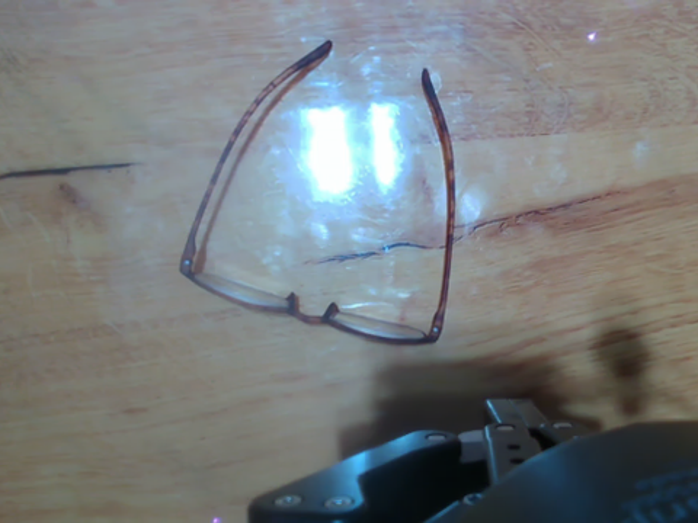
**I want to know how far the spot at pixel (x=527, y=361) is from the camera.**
About 34.4 cm

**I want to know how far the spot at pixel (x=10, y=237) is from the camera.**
About 35.5 cm

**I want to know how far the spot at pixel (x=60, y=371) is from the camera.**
About 35.5 cm

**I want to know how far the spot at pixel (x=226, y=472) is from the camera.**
About 35.3 cm

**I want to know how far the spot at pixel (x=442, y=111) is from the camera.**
About 34.3 cm

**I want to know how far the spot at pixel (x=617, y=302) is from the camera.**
About 34.1 cm

